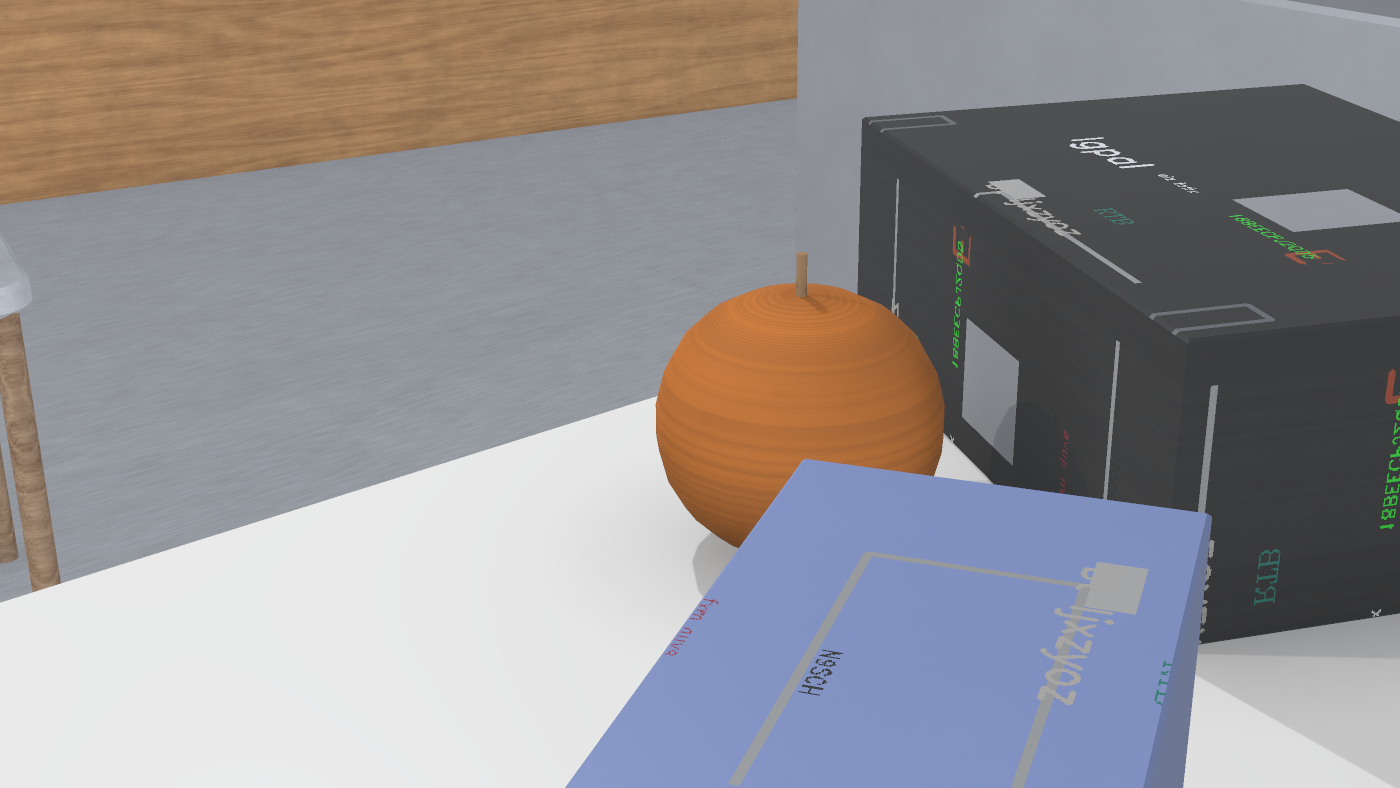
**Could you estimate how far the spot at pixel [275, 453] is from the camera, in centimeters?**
252.1cm.

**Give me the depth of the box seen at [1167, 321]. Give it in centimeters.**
39.0cm.

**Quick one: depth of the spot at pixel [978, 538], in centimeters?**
29.3cm.

